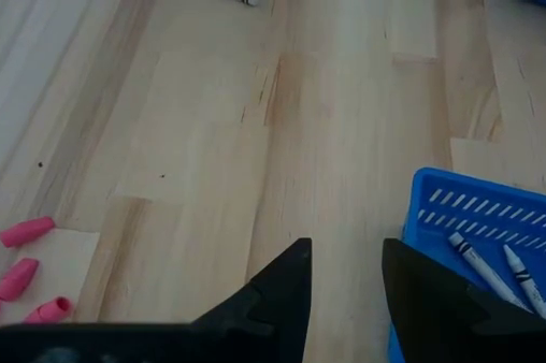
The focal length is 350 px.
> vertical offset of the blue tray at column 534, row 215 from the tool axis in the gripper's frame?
24 millimeters down.
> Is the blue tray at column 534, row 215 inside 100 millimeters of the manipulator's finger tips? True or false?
False.
